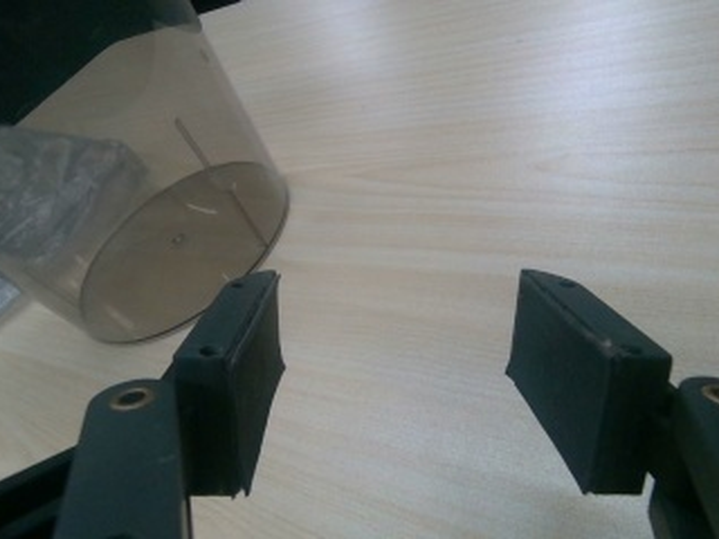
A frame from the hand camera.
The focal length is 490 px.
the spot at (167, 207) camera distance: 20.9 cm
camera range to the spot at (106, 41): 16.9 cm
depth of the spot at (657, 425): 7.1 cm
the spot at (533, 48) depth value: 28.8 cm
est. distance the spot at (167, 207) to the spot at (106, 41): 6.7 cm
